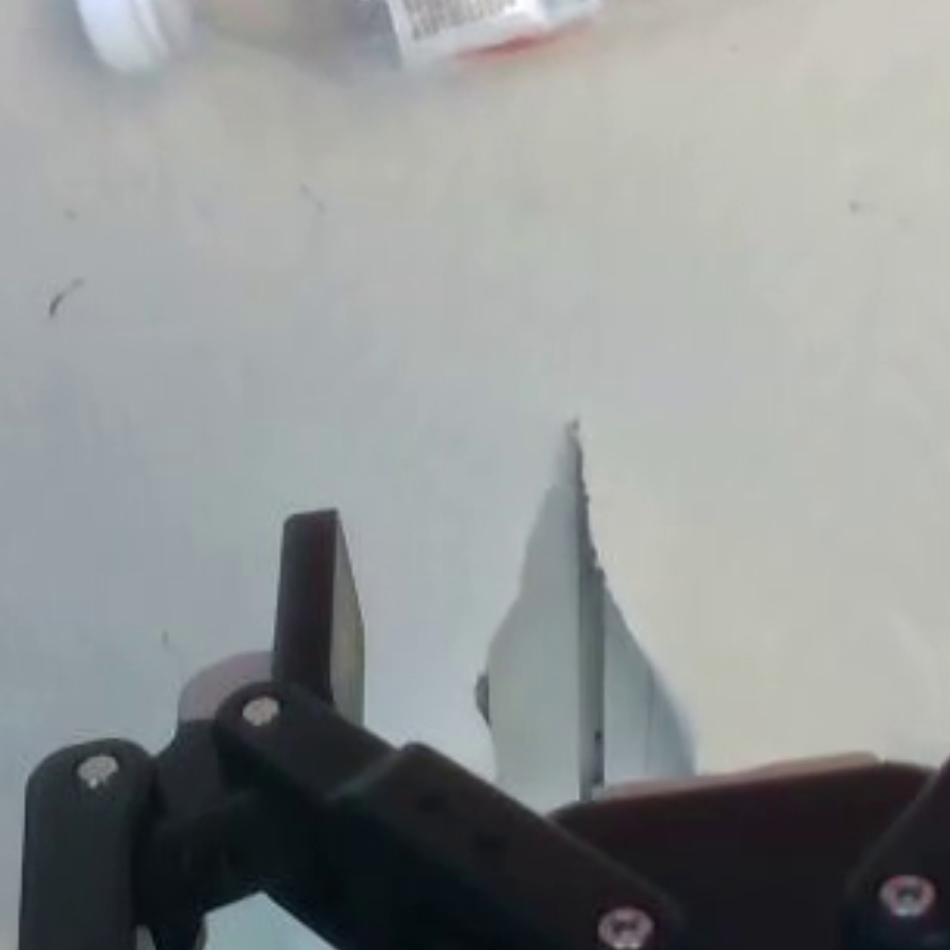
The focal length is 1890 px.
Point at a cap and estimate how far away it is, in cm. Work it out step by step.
Pixel: (135, 23)
Opposite edges: (85, 26), (188, 26)
Size in pixels = 188 - 85 = 103 px
Real size ≈ 2.5 cm
Depth = focal length * real size / size in pixels = 1890 * 2.5 / 103 = 45.9 cm
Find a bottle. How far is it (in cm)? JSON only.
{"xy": [328, 23], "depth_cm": 50.2}
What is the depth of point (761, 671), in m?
0.646
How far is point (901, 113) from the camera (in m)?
0.520
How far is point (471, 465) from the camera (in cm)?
59.2
